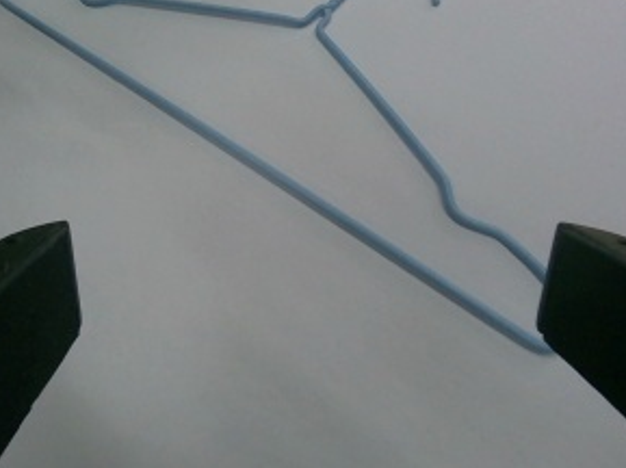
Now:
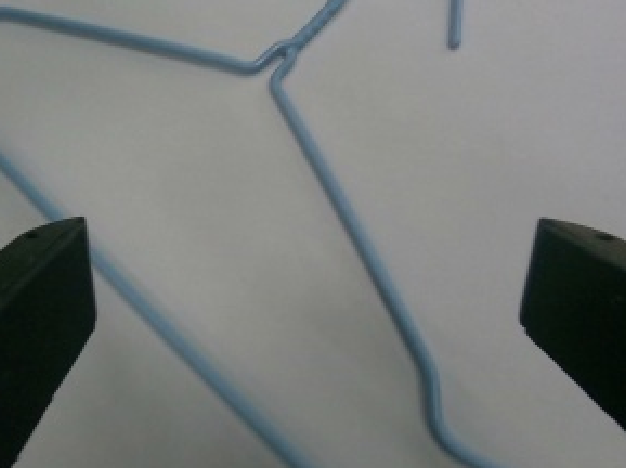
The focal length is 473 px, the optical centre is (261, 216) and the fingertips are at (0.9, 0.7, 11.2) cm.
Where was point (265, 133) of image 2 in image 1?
[317, 60]
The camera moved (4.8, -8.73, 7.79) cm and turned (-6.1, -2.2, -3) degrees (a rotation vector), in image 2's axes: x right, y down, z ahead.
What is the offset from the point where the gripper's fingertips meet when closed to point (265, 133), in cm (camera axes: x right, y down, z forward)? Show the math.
Match in image 1: (317, 60)
Lens distortion: small
With the camera's turn undone = (317, 60) rotated by (6.1, 2.2, 3) degrees = (348, 5)
Shift in y = 5 - 133 = -128 px
Pixels from centre = 5 - 216 = -211 px
Depth = (focal length * move down - pixels from centre * move ahead) / shift = (473 * (-8.73) - (-211) * 7.79) / (-128) = (-4129.29 - (-1643.69)) / (-128) = -2485.6 / (-128) = 19.4 cm
Right of the camera = (x - centre x) * depth / focal length = (265 - 261) * 19.4 / 473 = 0.2 cm
Down from the camera = (y - centre y) * depth / focal length = (133 - 216) * 19.4 / 473 = -3.4 cm
Offset = (right, down, depth) - fingertips = (0.2, -3.4, 19.4) - (0.9, 0.7, 11.2) = (-0.7, -4.1, 8.2) cm
Is that point where the fingertips would close? no
